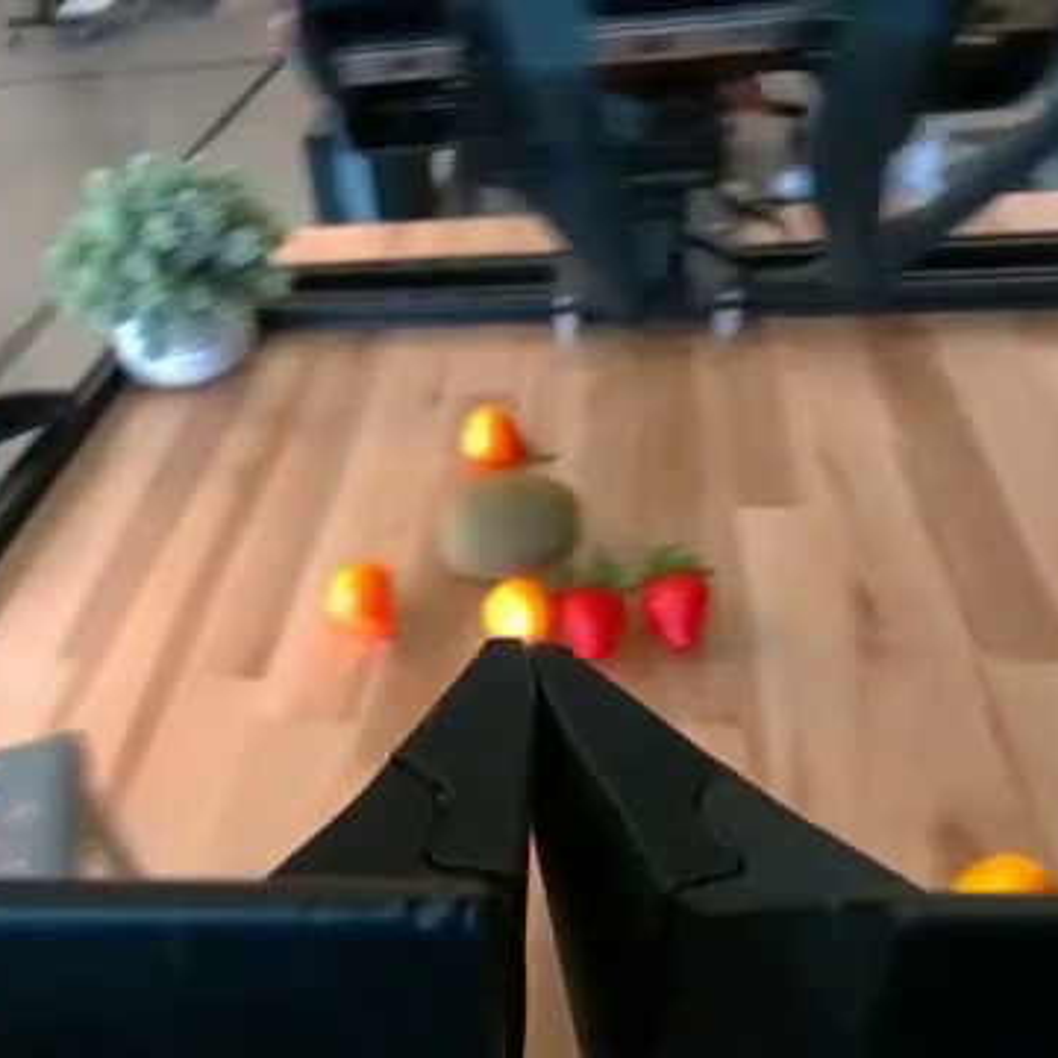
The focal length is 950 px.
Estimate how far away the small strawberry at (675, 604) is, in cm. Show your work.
True span ~ 4.6 cm
Endpoints: (675, 548), (675, 648)
Span in the image = 648 - 548 = 100 px
Depth = focal length * true span / span in the image = 950 * 4.6 / 100 = 43.7 cm
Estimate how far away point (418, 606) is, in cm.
47.7
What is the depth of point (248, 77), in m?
4.476
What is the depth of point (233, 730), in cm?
43.1
